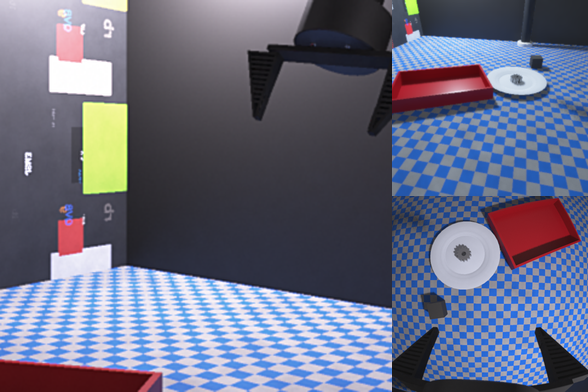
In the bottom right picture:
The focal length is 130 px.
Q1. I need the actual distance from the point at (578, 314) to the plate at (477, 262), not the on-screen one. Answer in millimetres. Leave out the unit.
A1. 413

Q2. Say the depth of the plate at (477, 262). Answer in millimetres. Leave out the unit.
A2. 372

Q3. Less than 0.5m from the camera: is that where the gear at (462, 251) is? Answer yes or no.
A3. yes

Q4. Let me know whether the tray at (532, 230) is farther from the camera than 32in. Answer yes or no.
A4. no

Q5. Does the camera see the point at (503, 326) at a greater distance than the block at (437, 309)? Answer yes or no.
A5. yes

